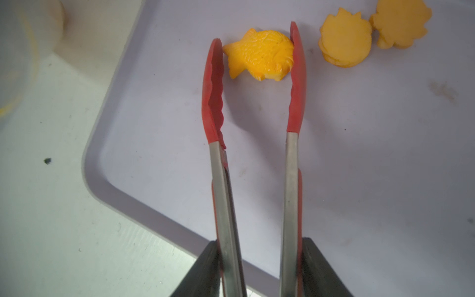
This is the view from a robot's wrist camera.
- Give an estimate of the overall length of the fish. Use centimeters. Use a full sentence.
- In the real world, the longest dimension of the fish is about 5.4 cm.
